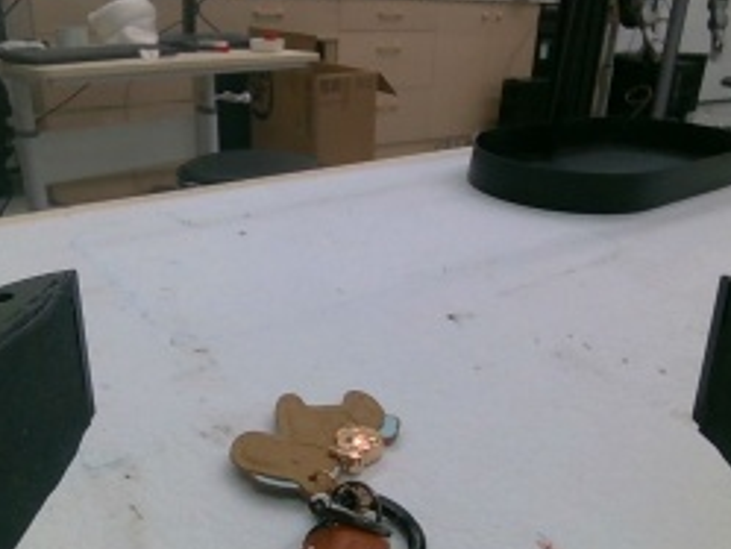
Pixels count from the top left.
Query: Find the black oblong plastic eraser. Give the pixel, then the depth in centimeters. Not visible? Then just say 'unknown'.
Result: unknown
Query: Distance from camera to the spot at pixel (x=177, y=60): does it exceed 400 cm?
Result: no
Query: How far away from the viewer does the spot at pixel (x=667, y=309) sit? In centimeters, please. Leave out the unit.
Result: 31.4
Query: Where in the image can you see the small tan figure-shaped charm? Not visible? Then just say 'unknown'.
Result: (x=309, y=444)
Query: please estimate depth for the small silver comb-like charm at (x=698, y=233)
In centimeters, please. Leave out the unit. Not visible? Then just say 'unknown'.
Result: unknown
